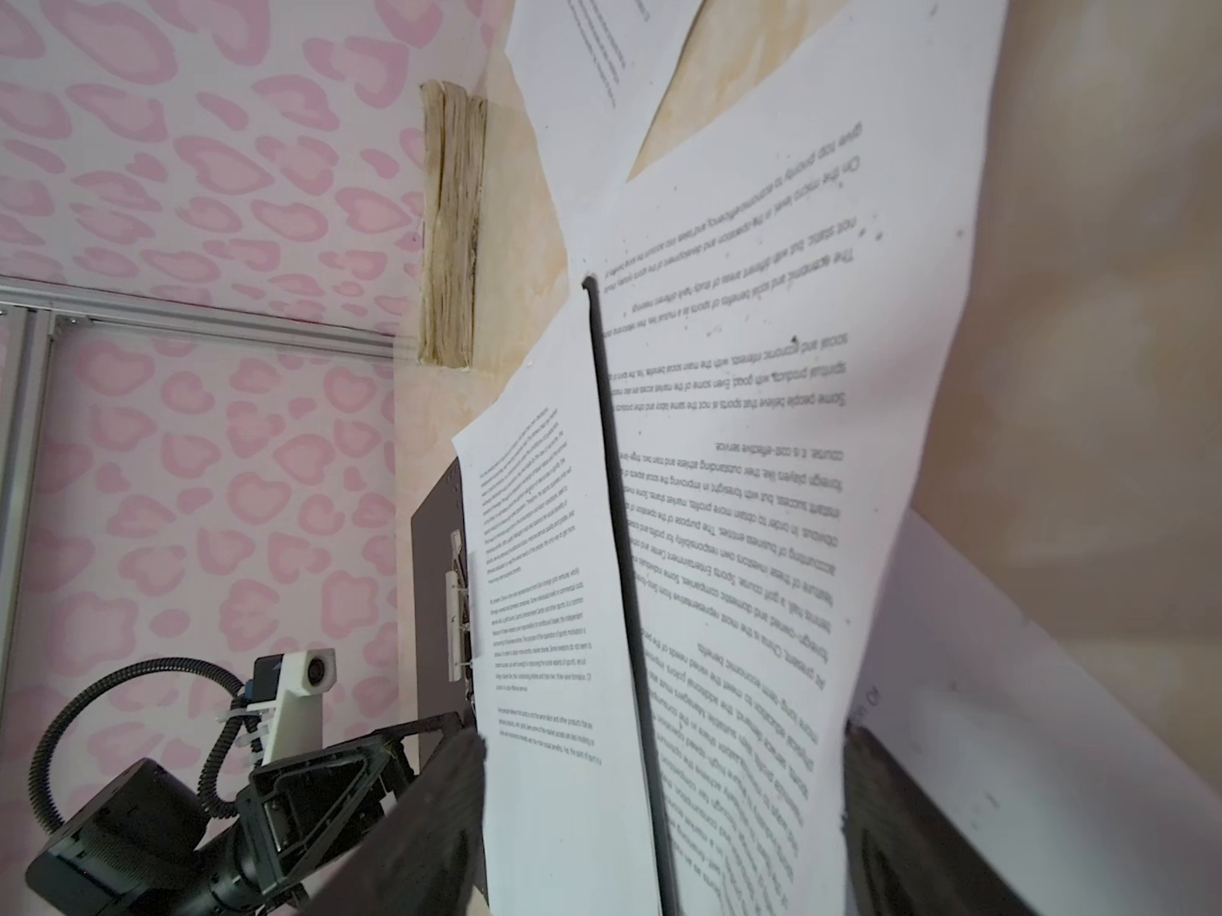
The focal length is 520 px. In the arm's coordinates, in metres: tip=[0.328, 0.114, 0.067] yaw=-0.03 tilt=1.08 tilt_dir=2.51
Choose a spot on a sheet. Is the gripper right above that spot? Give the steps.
Sheet: pixel (783, 261)
Where the gripper would land: (851, 693)
Error right in the image: about -0.019 m
Error up in the image: about 0.107 m
Image right, in the arm's axes = (cos(yaw), sin(yaw)) = (cos(-0.03), sin(-0.03)) = (1.000, -0.030)
Image up, in the arm's axes = (-sin(yaw), cos(yaw)) = (0.030, 1.000)
Move = error right * image right + error up * image up = -0.019 * (1.000, -0.030) + 0.107 * (0.030, 1.000) = (-0.016, 0.108) m
Goal = tip + move = (0.328, 0.114) + (-0.016, 0.108) = (0.312, 0.222) m
Length of the move = sqrt((-0.016)^2 + 0.108^2) = 0.109 m
Lined up (within 0.02 m)? 0.109 >= 0.02, so no
